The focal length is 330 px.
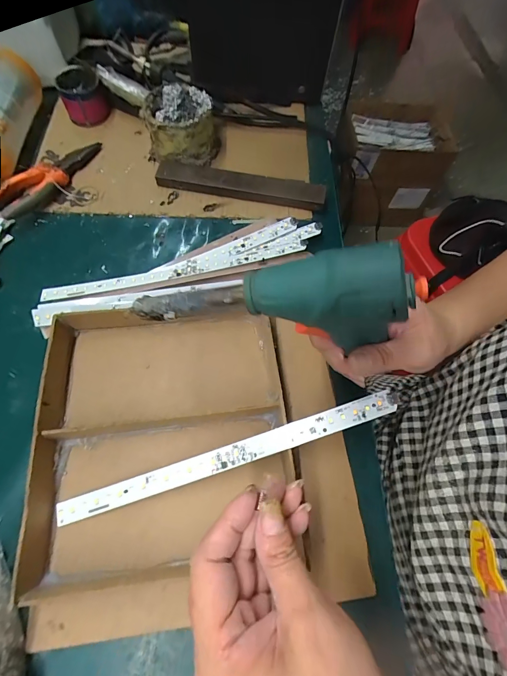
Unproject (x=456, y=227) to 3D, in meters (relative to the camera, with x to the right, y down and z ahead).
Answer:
(0.439, -0.240, 0.707)

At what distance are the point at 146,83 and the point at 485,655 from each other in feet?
2.19

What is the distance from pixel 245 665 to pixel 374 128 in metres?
1.40

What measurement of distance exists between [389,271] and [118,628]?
0.996 feet

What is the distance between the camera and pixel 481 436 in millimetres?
208

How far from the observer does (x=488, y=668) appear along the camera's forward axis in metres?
0.18

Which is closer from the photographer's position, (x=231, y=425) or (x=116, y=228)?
(x=231, y=425)

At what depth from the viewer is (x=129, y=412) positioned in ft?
0.99

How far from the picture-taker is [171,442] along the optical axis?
29.0cm

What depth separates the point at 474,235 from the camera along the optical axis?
0.70 metres

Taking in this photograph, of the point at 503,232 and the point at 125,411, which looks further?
the point at 503,232

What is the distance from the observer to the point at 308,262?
0.18m

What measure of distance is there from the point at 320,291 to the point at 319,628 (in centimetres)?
15.4

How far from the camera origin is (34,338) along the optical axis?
0.33 meters

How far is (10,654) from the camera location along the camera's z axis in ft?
0.74

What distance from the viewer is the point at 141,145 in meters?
0.44

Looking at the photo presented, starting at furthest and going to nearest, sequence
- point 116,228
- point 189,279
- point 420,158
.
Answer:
1. point 420,158
2. point 116,228
3. point 189,279

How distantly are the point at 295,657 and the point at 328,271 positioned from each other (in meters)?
0.17

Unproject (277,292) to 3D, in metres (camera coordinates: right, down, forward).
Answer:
(0.013, -0.025, 0.181)

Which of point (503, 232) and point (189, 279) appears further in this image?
point (503, 232)

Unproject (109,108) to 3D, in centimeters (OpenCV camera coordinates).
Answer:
(-20.2, -32.2, 45.8)

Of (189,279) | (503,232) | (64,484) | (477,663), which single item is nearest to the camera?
(477,663)

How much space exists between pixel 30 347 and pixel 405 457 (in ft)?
1.21
